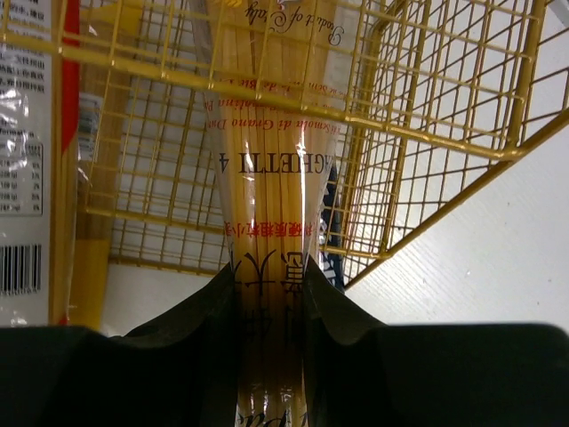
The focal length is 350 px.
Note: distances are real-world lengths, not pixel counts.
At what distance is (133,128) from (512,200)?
11.58 inches

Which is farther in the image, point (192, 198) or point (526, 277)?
point (526, 277)

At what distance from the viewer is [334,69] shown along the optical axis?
0.353ft

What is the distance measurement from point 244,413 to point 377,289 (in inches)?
6.93

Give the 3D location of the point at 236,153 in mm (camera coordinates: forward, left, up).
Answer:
(103, 15, 18)

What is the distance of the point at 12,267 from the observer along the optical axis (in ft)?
0.455

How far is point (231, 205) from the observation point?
4.16 inches

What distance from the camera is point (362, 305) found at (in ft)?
0.865

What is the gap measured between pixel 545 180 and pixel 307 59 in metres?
0.283

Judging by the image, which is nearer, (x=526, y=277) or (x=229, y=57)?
(x=229, y=57)

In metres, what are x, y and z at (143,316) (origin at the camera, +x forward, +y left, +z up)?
(0.237, 0.097, -0.068)

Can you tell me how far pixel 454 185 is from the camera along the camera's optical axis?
0.274 meters

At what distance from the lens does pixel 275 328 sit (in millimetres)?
107

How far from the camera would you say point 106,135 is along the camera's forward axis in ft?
0.716

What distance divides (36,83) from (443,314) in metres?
0.292

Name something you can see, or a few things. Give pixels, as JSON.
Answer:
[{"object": "shelf", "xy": [427, 107]}]

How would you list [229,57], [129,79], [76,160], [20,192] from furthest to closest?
1. [129,79]
2. [76,160]
3. [20,192]
4. [229,57]

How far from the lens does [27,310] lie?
0.144m
